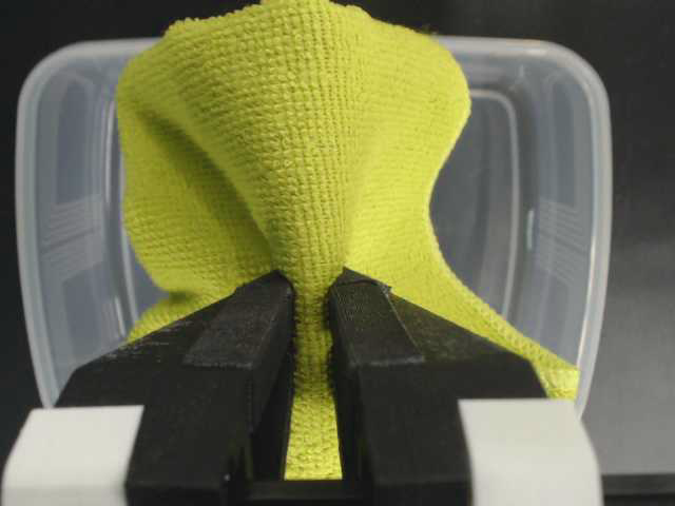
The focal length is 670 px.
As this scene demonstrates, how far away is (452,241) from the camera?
29.8 cm

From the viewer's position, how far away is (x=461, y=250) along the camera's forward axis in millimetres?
298

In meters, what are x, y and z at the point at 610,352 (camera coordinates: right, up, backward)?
(0.133, -0.048, -0.312)

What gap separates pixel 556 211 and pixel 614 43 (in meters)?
0.081

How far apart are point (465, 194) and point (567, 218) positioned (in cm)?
4.8

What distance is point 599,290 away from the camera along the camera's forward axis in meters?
0.239

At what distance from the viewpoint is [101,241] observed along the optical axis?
0.287 m

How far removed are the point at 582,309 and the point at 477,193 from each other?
72 millimetres

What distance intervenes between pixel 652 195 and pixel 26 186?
259mm

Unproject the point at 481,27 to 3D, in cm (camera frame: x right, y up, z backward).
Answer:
(6.7, 9.5, -28.7)

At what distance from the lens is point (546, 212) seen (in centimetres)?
27.8

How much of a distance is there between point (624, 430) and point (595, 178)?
14.6 centimetres

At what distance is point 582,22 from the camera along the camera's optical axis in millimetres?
286

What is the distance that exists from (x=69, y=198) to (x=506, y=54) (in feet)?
0.578

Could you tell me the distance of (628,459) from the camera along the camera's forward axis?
322 millimetres

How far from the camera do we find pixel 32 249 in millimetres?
244

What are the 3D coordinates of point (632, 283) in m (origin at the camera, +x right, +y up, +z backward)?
(0.140, -0.016, -0.305)

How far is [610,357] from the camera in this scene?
312 mm
